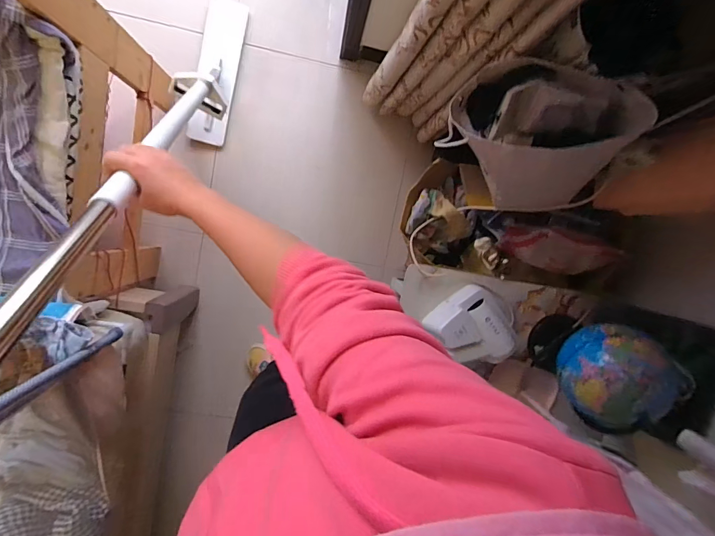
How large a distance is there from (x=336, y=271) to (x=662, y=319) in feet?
3.211

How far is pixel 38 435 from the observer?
1.945 feet

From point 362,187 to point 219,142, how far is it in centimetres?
48.1

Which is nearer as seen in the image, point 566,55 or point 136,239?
point 566,55

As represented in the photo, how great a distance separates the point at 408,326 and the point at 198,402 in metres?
1.139

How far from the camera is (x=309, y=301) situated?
314 millimetres

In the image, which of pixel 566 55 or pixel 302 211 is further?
pixel 302 211

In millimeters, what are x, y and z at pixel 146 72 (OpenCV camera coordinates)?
(-538, -498, 955)

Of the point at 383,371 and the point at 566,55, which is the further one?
the point at 566,55

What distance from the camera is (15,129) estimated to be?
64.1 centimetres

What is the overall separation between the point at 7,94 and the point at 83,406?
548mm

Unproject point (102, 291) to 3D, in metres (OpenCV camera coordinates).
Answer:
(-0.605, 0.056, 0.890)

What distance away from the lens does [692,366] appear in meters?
0.860

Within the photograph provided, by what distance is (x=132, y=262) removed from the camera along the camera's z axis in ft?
3.336

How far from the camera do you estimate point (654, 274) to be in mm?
933

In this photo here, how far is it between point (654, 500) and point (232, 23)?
4.655 ft

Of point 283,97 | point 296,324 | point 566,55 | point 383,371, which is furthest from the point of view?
point 283,97

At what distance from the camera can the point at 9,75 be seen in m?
0.632

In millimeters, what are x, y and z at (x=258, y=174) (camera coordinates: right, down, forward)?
(-333, -314, 1267)

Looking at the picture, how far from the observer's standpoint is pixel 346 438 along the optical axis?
0.214 meters

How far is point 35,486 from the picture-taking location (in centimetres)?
63.7

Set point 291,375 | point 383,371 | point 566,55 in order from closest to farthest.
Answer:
point 383,371 < point 291,375 < point 566,55

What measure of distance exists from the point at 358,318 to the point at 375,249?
101.9 cm
